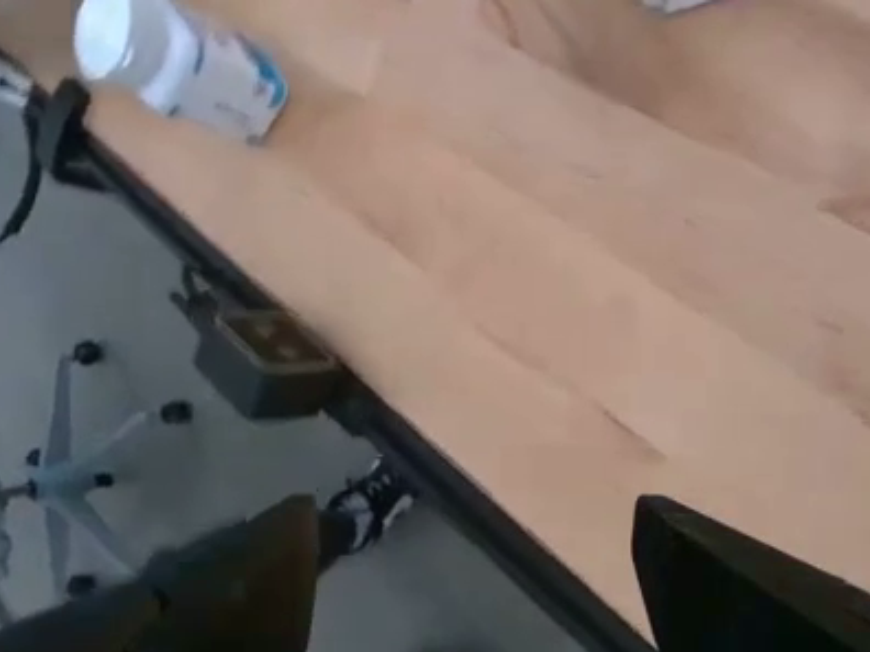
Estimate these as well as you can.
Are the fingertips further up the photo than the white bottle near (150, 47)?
no
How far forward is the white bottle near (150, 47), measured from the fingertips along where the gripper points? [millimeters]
225
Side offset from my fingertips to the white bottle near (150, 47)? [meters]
0.120 to the left
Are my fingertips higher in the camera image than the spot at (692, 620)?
yes
